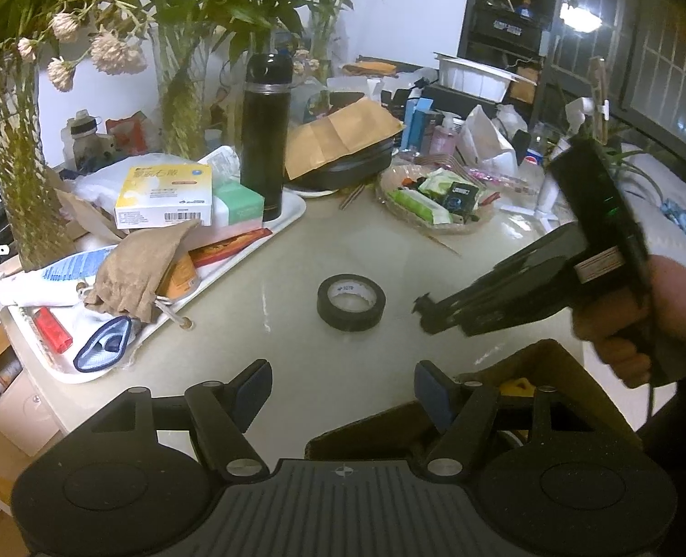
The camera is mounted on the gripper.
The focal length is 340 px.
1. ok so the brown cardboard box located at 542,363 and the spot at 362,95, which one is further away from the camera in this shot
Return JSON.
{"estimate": "spot at 362,95"}
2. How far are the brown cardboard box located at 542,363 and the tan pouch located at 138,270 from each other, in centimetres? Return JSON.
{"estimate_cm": 37.9}
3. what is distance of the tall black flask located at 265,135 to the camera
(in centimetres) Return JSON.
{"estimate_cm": 41.7}
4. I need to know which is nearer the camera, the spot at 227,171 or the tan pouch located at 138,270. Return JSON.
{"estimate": "tan pouch located at 138,270"}
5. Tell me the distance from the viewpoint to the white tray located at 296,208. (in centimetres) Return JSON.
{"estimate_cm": 51.3}
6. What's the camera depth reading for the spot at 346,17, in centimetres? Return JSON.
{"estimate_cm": 124.4}
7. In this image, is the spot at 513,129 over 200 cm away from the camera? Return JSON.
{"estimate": false}
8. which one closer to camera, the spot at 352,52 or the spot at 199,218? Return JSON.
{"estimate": "spot at 199,218"}
